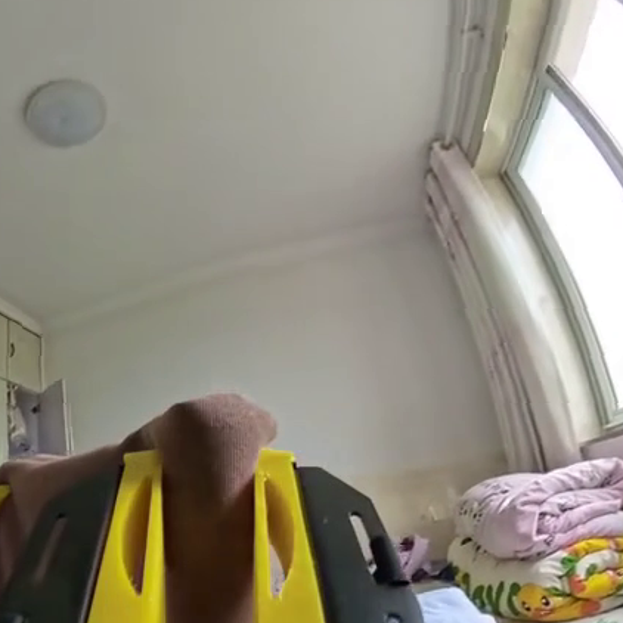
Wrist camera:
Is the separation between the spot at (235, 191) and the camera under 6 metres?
Yes
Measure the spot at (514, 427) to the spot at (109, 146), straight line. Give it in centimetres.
323.2 centimetres
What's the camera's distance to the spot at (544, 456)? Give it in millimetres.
2356 millimetres
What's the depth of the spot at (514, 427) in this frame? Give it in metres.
2.658 metres
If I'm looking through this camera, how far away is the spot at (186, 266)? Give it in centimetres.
383.0 centimetres
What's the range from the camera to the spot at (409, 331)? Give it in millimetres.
3540 millimetres
